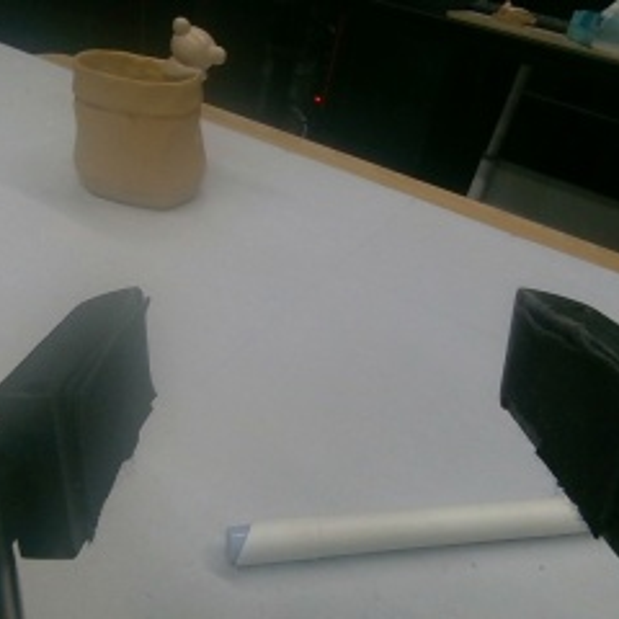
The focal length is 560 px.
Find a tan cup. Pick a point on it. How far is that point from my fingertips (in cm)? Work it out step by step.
Where the fingertips would meet: pixel (327, 342), depth ≈ 11.2 cm
Tan cup: pixel (137, 104), depth ≈ 32.0 cm
Ahead = object depth − fingertip depth = 32.0 − 11.2 = 20.8 cm
Right of the fingertips ≈ -9.1 cm
Down from the fingertips ≈ -12.4 cm
Straight-line distance = √(ahead² + right² + down²) = √(20.8² + (-9.1)² + (-12.4)²) = 25.9 cm
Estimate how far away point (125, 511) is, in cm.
18.1
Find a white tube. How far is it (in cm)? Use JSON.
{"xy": [305, 537], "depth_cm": 17.2}
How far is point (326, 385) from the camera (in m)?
0.248
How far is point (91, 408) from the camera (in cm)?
7.3
